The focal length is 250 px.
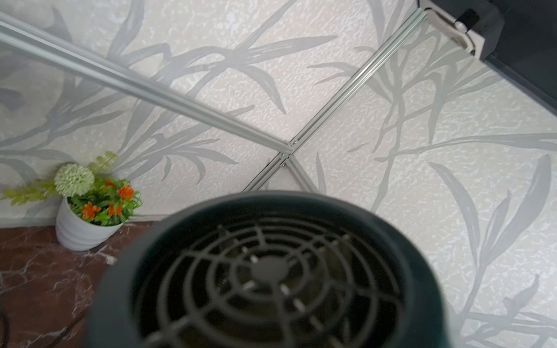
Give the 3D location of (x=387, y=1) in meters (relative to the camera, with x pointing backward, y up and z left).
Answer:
(-0.654, 0.426, -0.288)

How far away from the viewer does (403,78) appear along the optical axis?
0.773 meters

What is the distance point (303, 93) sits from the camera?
75.9 cm

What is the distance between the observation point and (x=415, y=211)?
719 mm

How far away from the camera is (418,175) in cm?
72.4

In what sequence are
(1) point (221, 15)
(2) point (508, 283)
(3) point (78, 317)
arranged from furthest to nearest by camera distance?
1. (2) point (508, 283)
2. (3) point (78, 317)
3. (1) point (221, 15)

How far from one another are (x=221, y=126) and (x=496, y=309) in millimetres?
786

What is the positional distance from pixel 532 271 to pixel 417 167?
328mm

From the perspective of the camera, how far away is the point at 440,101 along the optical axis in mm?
713

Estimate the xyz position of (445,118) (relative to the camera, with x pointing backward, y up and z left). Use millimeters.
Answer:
(-703, 146, -471)

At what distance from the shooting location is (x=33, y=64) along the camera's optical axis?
36.9cm

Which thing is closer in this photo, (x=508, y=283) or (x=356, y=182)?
(x=508, y=283)

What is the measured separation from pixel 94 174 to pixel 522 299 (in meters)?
1.015

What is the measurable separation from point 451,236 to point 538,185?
0.215 m

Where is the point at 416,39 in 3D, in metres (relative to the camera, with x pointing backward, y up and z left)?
(-0.762, 0.385, -0.421)

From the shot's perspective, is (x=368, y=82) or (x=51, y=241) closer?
(x=51, y=241)

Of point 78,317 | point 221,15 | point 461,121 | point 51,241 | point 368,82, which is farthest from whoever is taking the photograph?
point 368,82

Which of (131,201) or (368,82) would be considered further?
(368,82)

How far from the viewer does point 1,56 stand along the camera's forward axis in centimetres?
34.4

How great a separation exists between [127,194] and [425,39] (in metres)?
0.891

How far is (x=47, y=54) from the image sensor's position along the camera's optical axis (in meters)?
0.338

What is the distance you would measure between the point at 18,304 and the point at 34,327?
0.049m

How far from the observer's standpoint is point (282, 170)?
958 mm
